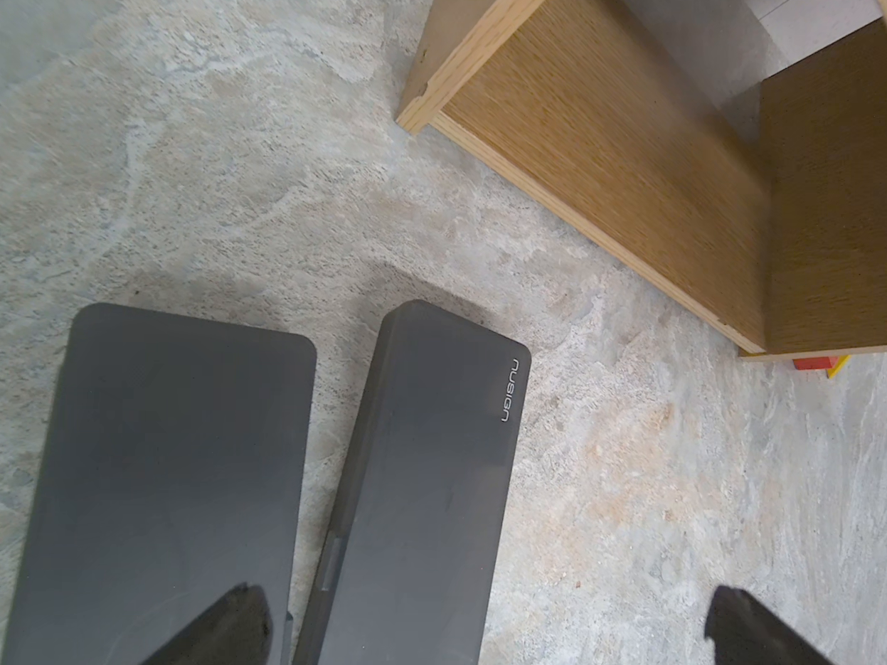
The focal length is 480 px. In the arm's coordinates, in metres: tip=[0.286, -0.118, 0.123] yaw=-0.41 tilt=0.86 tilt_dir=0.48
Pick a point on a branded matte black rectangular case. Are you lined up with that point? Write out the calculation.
Branded matte black rectangular case: at (388, 649)
Going straight down, the gripper lands at: (325, 514)
Offset right in the picture ≈ 0.021 m
Offset up in the picture ≈ -0.045 m
Picture right, in the arm's axes = (cos(yaw), sin(yaw)) = (cos(-0.41), sin(-0.41)) = (0.917, -0.399)
Picture up, in the arm's axes = (-sin(yaw), cos(yaw)) = (0.399, 0.917)
Move = offset right * picture right + offset up * picture up = 0.021 * (0.917, -0.399) + (-0.045) * (0.399, 0.917) = (0.001, -0.050) m
Target = tip + move = (0.286, -0.118) + (0.001, -0.050) = (0.287, -0.168) m
Length of the move = sqrt(0.001^2 + (-0.050)^2) = 0.050 m
Lined up (within 0.02 m)? 0.050 >= 0.02, so no
